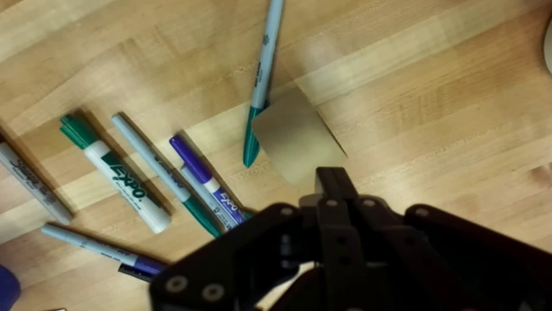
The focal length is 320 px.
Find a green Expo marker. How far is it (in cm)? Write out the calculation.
Pixel: (77, 130)
Opposite edges: (64, 116), (166, 227)
Size in pixels = √((166 − 64)² + (227 − 116)²) = 151 px
Actual size ≈ 12.0 cm
Distance = focal length × actual size / size in pixels = 320 × 12.0 / 151 = 25.4 cm
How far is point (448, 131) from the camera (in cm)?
26.6
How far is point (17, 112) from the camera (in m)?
0.258
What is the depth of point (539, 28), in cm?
23.9
